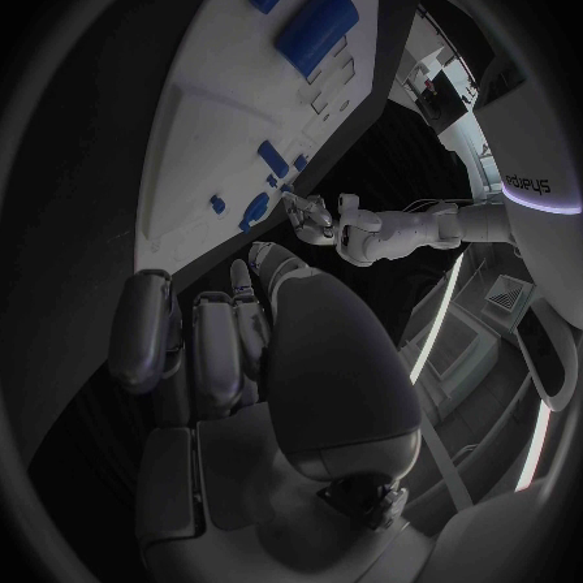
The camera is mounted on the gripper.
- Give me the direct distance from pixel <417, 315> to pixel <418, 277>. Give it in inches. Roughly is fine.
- 56 inches
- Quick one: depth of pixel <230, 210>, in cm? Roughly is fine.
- 26 centimeters
